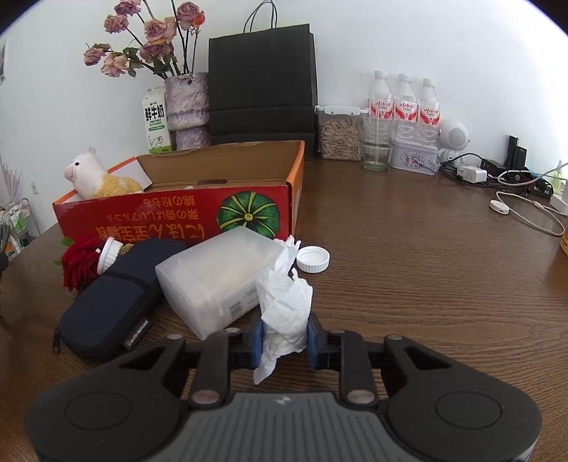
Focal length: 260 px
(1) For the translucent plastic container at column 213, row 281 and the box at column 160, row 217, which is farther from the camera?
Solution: The box.
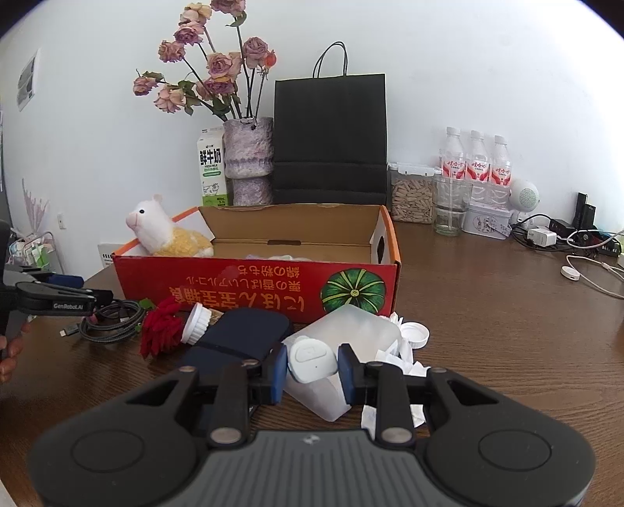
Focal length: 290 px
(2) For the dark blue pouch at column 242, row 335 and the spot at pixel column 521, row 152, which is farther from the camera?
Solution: The spot at pixel column 521, row 152.
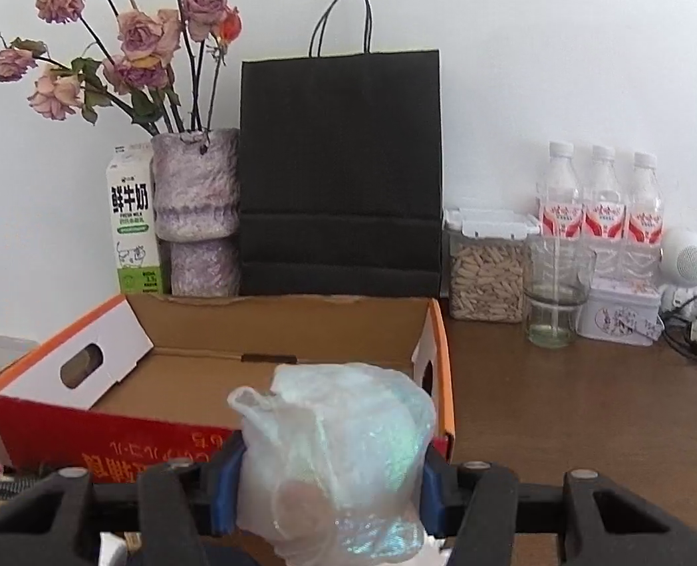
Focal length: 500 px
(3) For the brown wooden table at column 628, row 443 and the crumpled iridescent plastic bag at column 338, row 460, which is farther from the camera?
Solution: The brown wooden table.
